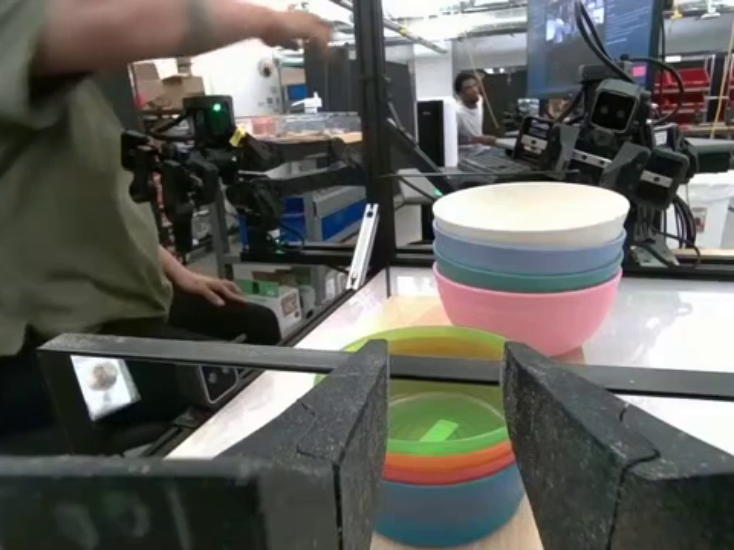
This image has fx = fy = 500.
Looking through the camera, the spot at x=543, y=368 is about 3 in away.
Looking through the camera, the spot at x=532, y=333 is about 14 in away.
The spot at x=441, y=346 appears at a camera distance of 12 in.
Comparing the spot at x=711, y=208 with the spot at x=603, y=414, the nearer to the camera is the spot at x=603, y=414.
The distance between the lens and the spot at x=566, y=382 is 3 in.
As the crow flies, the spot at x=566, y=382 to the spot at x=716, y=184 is 146 in.
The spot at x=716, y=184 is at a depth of 118 in.
